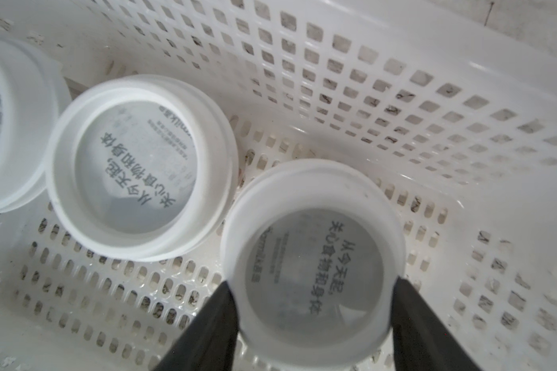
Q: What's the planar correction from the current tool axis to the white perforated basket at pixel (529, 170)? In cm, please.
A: right 10.1cm, up 2.4cm
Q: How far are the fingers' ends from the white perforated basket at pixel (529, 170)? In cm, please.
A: 11.2cm
